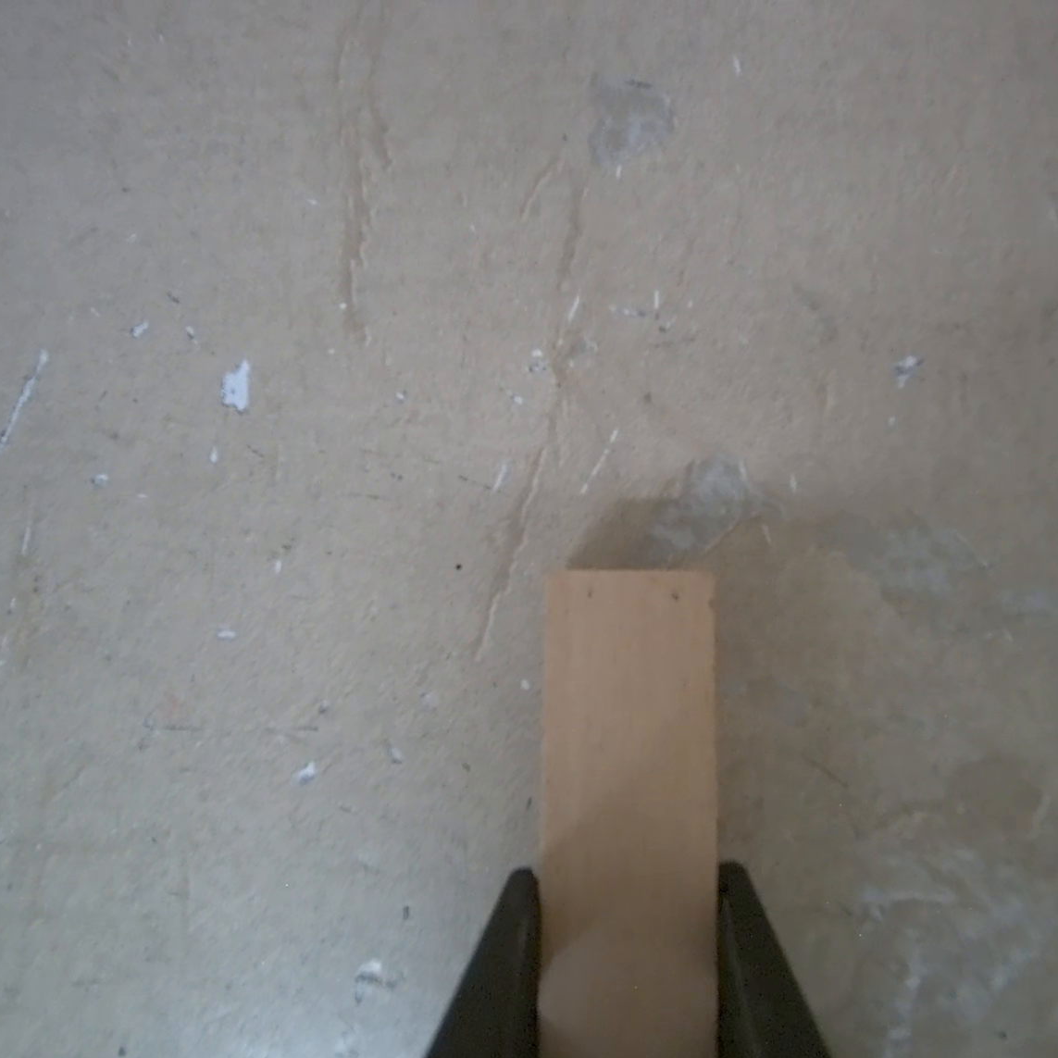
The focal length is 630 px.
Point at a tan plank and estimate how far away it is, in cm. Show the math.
Location: (626, 997)
Opposite edges: (542, 840), (715, 841)
Span in the image = sqrt((715 - 542)^2 + (841 - 840)^2) = 173 px
Real span ≈ 2.4 cm
Distance from the camera = focal length * real span / span in the image = 630 * 2.4 / 173 = 8.7 cm
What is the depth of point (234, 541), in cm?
11.2
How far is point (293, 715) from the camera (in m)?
0.108
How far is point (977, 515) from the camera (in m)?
0.104
